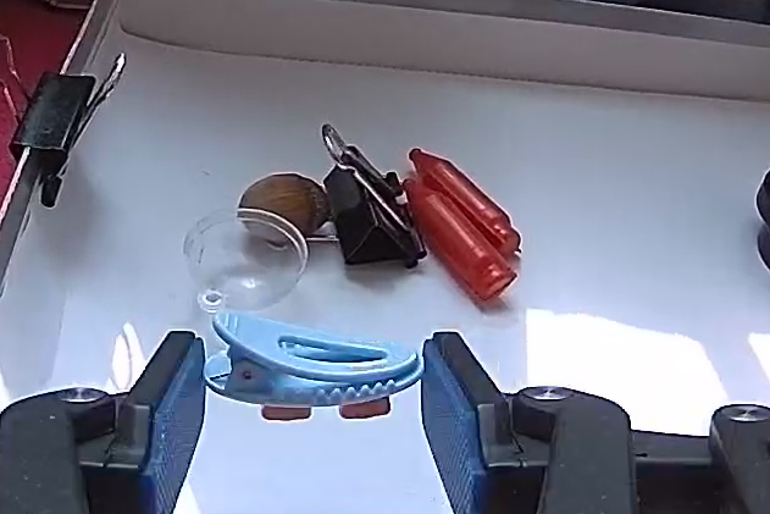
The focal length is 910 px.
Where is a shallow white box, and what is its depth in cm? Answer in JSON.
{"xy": [625, 132], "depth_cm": 30.6}
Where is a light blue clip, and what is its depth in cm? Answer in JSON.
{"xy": [286, 369], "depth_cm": 14.6}
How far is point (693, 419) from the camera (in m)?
0.212
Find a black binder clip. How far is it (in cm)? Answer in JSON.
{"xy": [62, 105], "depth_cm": 23.2}
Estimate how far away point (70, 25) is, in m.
0.335
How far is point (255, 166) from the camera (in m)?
0.272
